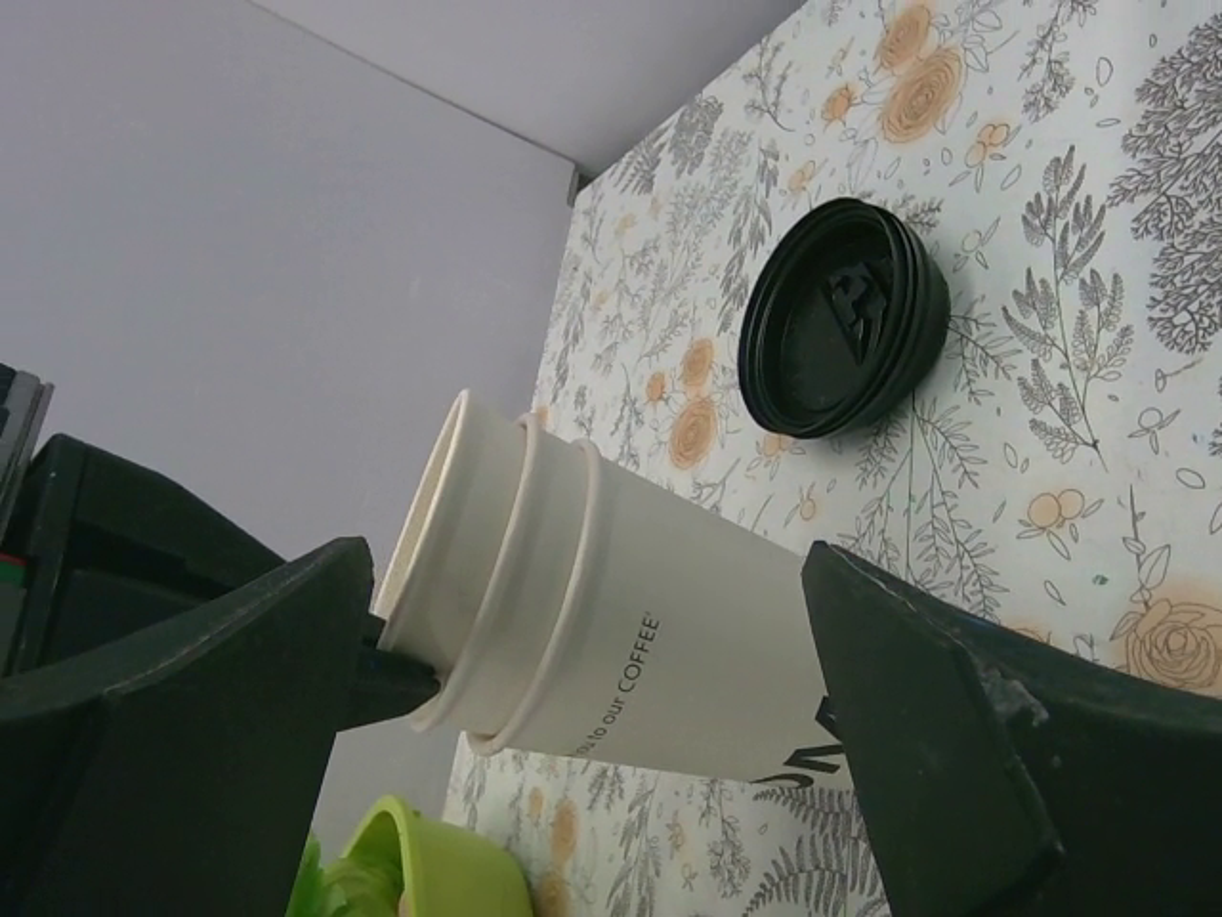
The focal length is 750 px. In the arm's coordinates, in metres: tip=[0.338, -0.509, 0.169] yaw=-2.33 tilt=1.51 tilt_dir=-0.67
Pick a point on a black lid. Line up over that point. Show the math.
Black lid: at (850, 304)
Spot straight below the gripper: (1020, 679)
Error right in the image ≈ -0.006 m
Error up in the image ≈ 0.139 m
Image right, in the arm's axes = (cos(yaw), sin(yaw)) = (cos(-2.33), sin(-2.33)) = (-0.688, -0.725)
Image up, in the arm's axes = (-sin(yaw), cos(yaw)) = (0.725, -0.688)
Move = error right × image right + error up × image up = -0.006 × (-0.688, -0.725) + 0.139 × (0.725, -0.688) = (0.105, -0.091) m
New position = tip + move = (0.338, -0.509) + (0.105, -0.091) = (0.443, -0.600) m
Distance to move = √(0.105² + (-0.091)²) = 0.139 m
Already lined up (within 0.02 m)? 0.139 ≥ 0.02, so no
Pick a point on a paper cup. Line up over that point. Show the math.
Paper cup: at (434, 583)
Spot straight below the gripper: (1020, 679)
Error right in the image ≈ -0.029 m
Error up in the image ≈ 0.000 m
Image right, in the arm's axes = (cos(yaw), sin(yaw)) = (cos(-2.33), sin(-2.33)) = (-0.688, -0.725)
Image up, in the arm's axes = (-sin(yaw), cos(yaw)) = (0.725, -0.688)
Move = error right × image right + error up × image up = -0.029 × (-0.688, -0.725) + 0.000 × (0.725, -0.688) = (0.020, 0.021) m
New position = tip + move = (0.338, -0.509) + (0.020, 0.021) = (0.358, -0.488) m
Distance to move = √(0.020² + 0.021²) = 0.029 m
Already lined up (within 0.02 m)? 0.029 ≥ 0.02, so no
